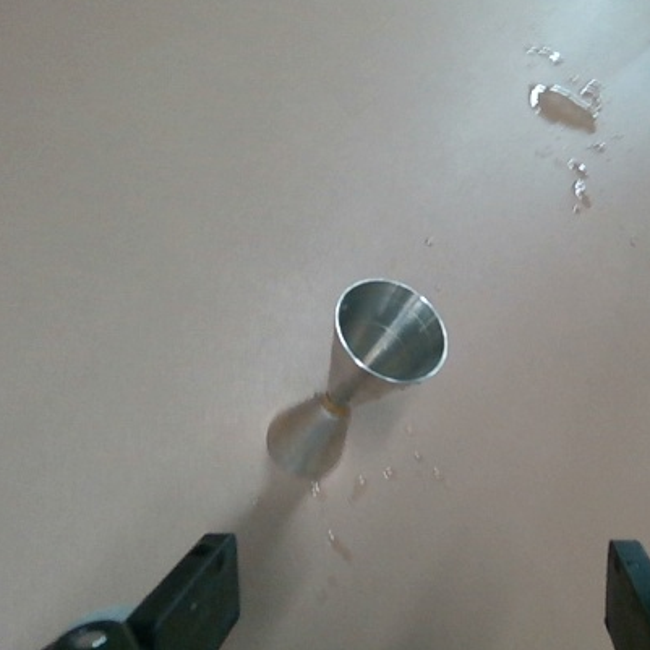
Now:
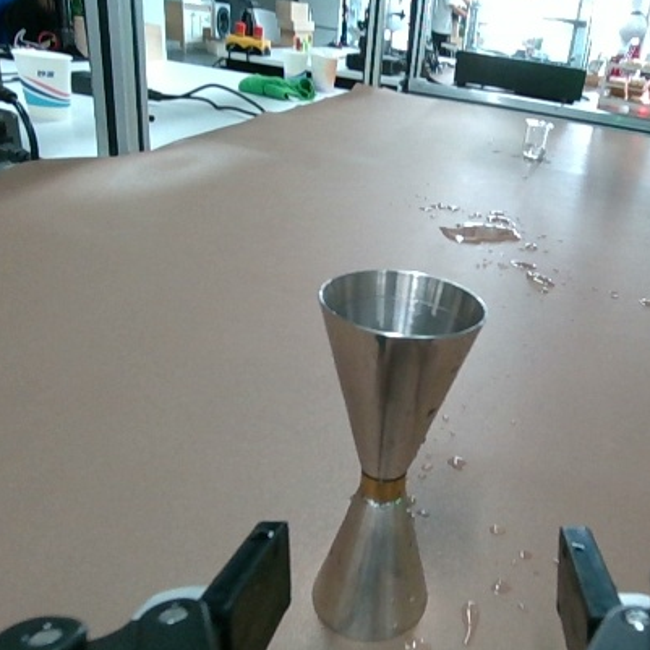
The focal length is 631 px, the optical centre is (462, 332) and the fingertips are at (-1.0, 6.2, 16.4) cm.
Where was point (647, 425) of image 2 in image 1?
[569, 389]
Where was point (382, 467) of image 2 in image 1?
[341, 400]
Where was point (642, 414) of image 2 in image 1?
[572, 377]
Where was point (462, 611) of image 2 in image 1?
[356, 479]
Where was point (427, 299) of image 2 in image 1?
[405, 338]
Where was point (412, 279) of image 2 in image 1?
[409, 311]
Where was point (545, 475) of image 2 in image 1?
[467, 401]
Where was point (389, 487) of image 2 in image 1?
[340, 410]
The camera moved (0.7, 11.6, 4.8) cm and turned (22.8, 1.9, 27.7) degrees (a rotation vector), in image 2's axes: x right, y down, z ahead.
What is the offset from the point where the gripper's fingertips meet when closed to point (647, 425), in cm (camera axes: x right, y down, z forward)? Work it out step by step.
Match in image 1: (569, 389)
Lens distortion: small
With the camera's turn undone = (569, 389) rotated by (-22.8, -1.9, -27.7) degrees = (638, 594)
Shift in y = 594 - 425 = 169 px
Pixels from centre = 594 - 332 = 262 px
Depth = (focal length · move down - pixels from centre · move ahead) / shift = (631 · 11.6 - 262 · 4.8) / 169 = (7319.6 - 1257.6) / 169 = 6062 / 169 = 35.9 cm
Right of the camera = (x - centre x) · depth / focal length = (647 - 462) · 35.9 / 631 = 10.5 cm
Down from the camera = (y - centre y) · depth / focal length = (425 - 332) · 35.9 / 631 = 5.3 cm
Offset = (right, down, depth) - fingertips = (10.5, 5.3, 35.9) - (-1.0, 6.2, 16.4) = (11.5, -0.9, 19.5) cm
Is that point where the fingertips would close? no
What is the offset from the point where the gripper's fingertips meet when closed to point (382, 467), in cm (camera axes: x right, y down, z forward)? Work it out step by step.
Match in image 1: (341, 400)
Lens distortion: small
With the camera's turn undone = (341, 400) rotated by (-22.8, -1.9, -27.7) degrees = (419, 738)
Shift in y = 738 - 467 = 271 px
Pixels from centre = 738 - 332 = 406 px
Depth = (focal length · move down - pixels from centre · move ahead) / shift = (631 · 11.6 - 406 · 4.8) / 271 = (7319.6 - 1948.8) / 271 = 5370.8 / 271 = 19.8 cm
Right of the camera = (x - centre x) · depth / focal length = (382 - 462) · 19.8 / 631 = -2.5 cm
Down from the camera = (y - centre y) · depth / focal length = (467 - 332) · 19.8 / 631 = 4.2 cm
Offset = (right, down, depth) - fingertips = (-2.5, 4.2, 19.8) - (-1.0, 6.2, 16.4) = (-1.5, -2.0, 3.4) cm
Is that point where the fingertips would close? no
